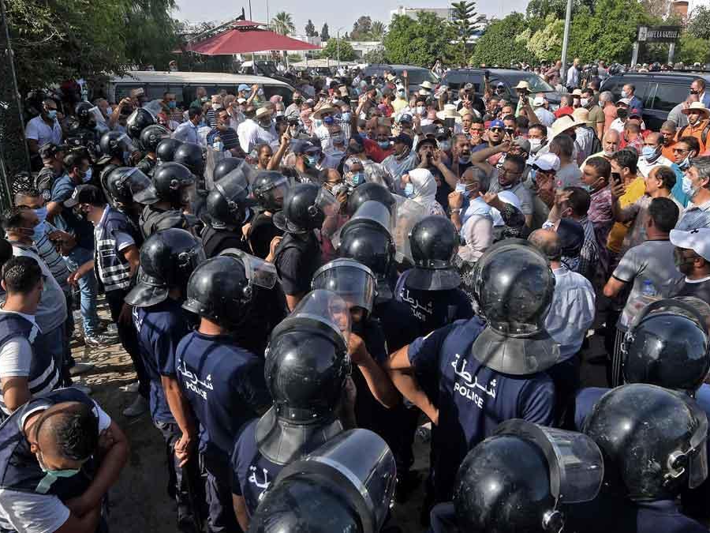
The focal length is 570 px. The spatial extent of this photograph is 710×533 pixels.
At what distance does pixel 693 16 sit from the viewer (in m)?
45.2

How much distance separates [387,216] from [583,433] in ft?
8.78

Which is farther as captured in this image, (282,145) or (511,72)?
(511,72)

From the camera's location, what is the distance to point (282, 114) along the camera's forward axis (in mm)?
10618

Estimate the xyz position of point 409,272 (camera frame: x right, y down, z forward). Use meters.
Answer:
(0.34, 0.04, 3.52)

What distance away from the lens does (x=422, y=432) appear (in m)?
4.39

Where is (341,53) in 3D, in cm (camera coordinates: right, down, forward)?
(-133, -2126, 5748)

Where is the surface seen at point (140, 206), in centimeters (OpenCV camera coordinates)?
(-188, -53, 517)

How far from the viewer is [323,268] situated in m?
3.13

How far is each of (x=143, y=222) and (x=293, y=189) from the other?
5.40 ft

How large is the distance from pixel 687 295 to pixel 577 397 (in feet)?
5.28

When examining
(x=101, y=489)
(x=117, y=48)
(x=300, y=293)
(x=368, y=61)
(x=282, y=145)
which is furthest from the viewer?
(x=368, y=61)

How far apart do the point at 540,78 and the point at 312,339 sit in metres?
15.8

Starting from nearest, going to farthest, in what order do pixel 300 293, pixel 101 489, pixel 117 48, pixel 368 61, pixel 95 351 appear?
1. pixel 101 489
2. pixel 300 293
3. pixel 95 351
4. pixel 117 48
5. pixel 368 61

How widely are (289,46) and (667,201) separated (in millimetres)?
14664

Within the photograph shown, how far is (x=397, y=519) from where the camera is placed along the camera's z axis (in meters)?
3.62

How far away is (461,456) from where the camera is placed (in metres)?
2.65

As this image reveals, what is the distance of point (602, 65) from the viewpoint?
25.3m

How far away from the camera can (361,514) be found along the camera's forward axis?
1.59 meters

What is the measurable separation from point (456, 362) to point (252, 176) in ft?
12.0

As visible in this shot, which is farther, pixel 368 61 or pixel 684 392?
pixel 368 61

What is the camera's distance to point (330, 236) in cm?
496

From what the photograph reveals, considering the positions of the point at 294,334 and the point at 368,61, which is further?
the point at 368,61
